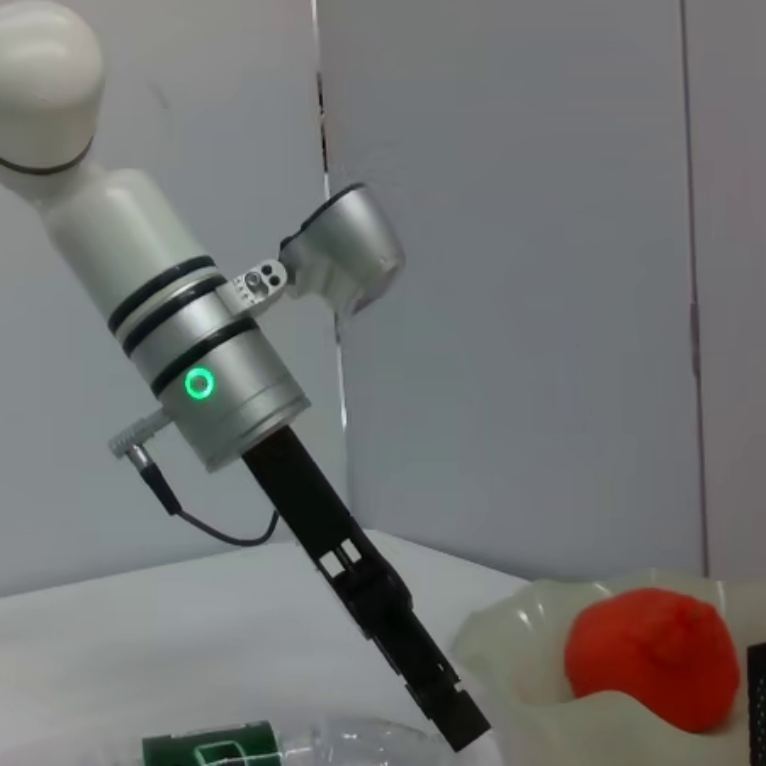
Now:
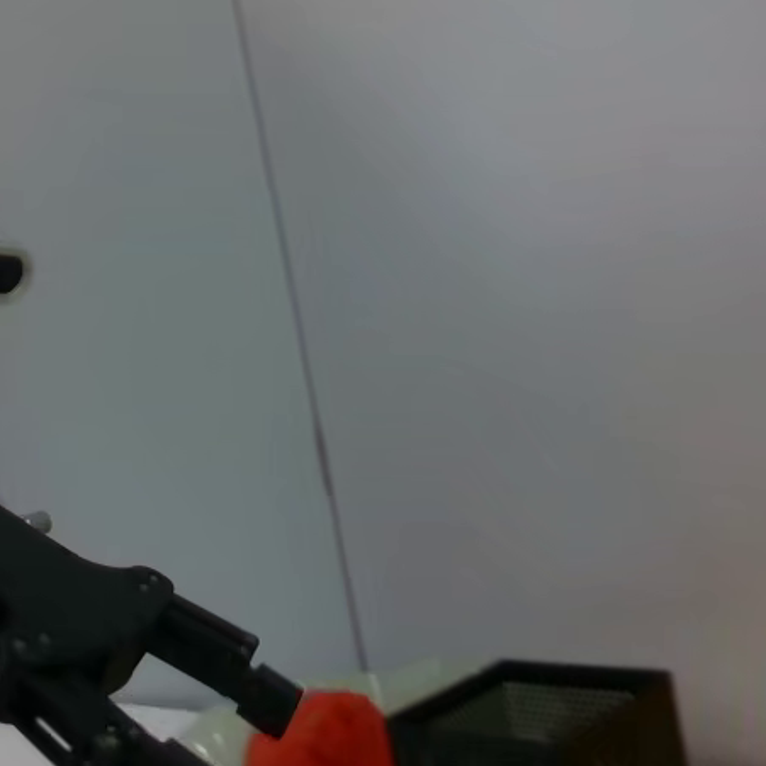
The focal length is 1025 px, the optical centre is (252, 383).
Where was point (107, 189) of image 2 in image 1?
[495, 31]
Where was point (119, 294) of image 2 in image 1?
[492, 147]
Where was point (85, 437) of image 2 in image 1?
[436, 291]
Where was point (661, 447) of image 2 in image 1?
out of view
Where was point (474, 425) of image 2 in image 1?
out of view
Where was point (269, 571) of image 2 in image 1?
[615, 455]
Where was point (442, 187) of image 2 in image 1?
out of view
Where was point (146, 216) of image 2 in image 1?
[535, 64]
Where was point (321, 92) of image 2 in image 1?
out of view
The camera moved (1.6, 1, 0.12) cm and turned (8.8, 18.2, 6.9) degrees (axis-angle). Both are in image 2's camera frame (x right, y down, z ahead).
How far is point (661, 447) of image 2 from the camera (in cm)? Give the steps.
In image 1: out of view, so can't triangulate
Depth ≈ 53.1 cm
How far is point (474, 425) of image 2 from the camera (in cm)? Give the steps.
In image 1: out of view, so can't triangulate
Depth ≈ 61.1 cm
